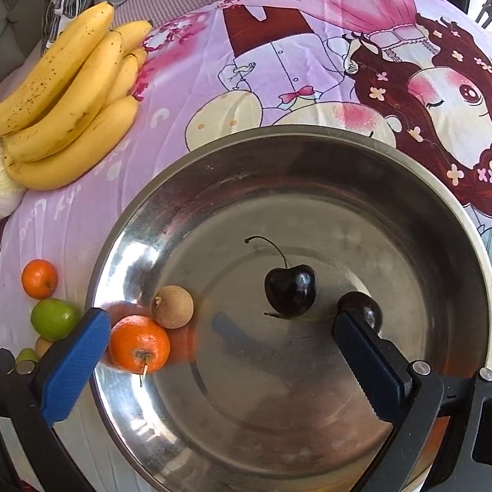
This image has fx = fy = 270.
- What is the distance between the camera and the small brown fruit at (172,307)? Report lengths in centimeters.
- 14.4 cm
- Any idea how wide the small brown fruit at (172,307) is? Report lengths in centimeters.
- 2.4 cm
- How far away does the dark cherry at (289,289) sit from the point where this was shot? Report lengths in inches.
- 4.9 in
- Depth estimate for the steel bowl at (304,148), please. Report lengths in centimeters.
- 13.5 cm
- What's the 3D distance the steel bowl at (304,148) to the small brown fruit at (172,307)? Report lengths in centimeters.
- 11.2 cm
